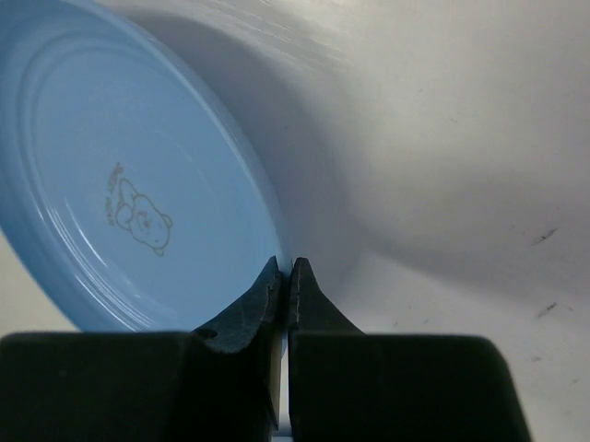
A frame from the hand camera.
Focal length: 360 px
Operator: i need the depth for the surface at <21, 140>
Robot: Looks like 7.7 in.
Operator: Which is farther out, the surface at <140, 293> or the surface at <491, 104>?
Robot: The farther one is the surface at <140, 293>.
Operator: How far is the surface at <371, 263> from me, looking through this camera?
Robot: Around 6.5 in.
